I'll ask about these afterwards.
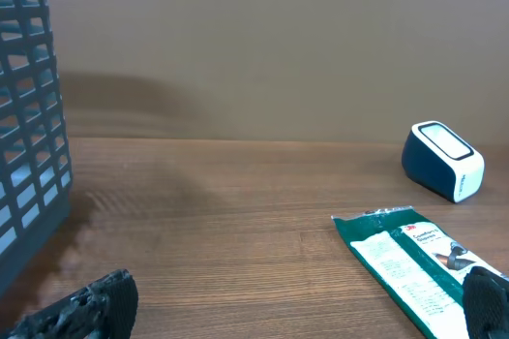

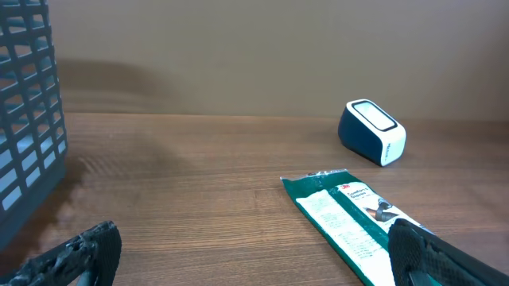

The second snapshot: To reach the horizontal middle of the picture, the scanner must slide left.
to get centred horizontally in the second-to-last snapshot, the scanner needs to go left.
